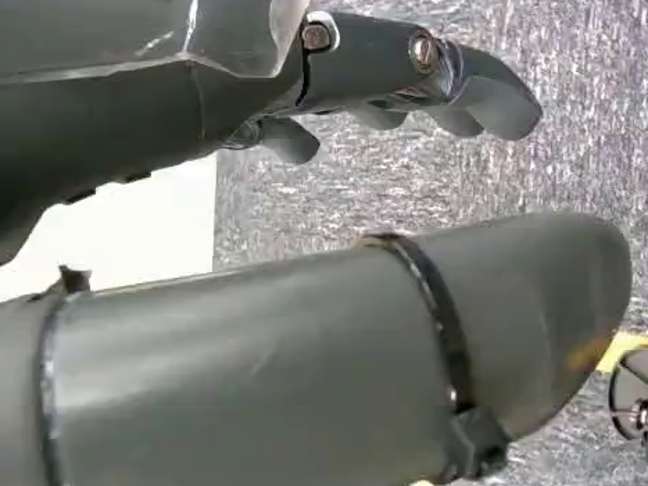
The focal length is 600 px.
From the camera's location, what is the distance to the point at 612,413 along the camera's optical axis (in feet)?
1.727

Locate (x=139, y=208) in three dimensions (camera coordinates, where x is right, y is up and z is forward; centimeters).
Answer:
(-29.5, 5.4, 101.1)

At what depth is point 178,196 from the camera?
3.446 feet

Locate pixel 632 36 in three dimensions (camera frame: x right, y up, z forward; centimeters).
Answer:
(28.0, 18.8, 51.9)

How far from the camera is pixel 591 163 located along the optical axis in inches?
21.67

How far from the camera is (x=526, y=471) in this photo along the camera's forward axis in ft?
2.017

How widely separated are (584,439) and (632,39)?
38.7 centimetres

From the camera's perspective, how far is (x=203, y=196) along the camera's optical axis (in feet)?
3.542

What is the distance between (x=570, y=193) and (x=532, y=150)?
63 millimetres

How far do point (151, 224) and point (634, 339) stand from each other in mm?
772

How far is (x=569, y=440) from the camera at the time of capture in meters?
0.576

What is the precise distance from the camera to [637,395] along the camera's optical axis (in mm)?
498

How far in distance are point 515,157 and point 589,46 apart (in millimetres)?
127

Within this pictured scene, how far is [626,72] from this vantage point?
52.2cm

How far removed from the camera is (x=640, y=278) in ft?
1.697

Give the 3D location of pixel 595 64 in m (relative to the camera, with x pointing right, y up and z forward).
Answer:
(0.258, 0.170, 0.545)
